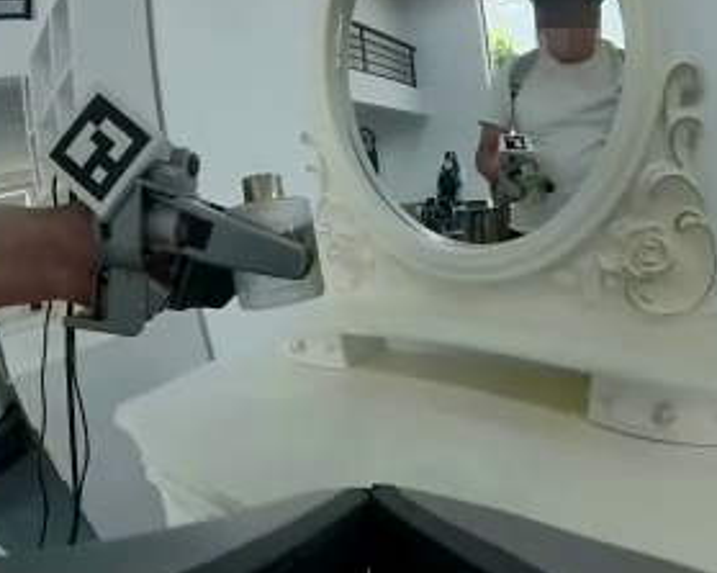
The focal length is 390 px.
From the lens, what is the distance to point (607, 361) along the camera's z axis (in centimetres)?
39.2

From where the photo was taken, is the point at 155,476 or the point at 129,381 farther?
the point at 129,381

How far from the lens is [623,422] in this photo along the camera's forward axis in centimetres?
38.4

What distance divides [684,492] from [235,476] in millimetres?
513

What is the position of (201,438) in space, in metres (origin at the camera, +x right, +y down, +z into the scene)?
(-0.238, 0.226, 0.540)

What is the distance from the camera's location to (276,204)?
262 millimetres

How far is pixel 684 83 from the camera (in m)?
0.34

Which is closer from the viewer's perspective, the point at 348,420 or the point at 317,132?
the point at 348,420

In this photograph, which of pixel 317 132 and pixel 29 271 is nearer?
pixel 29 271

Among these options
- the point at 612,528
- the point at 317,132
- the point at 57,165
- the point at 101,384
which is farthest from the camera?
the point at 101,384

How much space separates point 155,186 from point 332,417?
419 millimetres

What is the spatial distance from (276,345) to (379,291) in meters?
0.28

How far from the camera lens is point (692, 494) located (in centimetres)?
27.8

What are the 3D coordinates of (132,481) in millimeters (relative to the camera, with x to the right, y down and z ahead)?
(-760, 640, 1106)

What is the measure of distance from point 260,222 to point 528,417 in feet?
1.35

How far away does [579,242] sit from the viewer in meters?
0.47

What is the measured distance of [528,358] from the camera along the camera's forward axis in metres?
0.45

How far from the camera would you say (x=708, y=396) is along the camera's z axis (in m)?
0.31

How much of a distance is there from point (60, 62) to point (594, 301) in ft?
5.68

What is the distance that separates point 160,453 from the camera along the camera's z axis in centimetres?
51.5

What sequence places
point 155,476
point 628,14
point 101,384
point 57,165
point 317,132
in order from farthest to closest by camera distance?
point 101,384, point 317,132, point 155,476, point 628,14, point 57,165

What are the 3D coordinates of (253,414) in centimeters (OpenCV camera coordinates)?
(-16.8, 20.2, 58.6)

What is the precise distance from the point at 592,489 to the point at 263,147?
2.911 ft
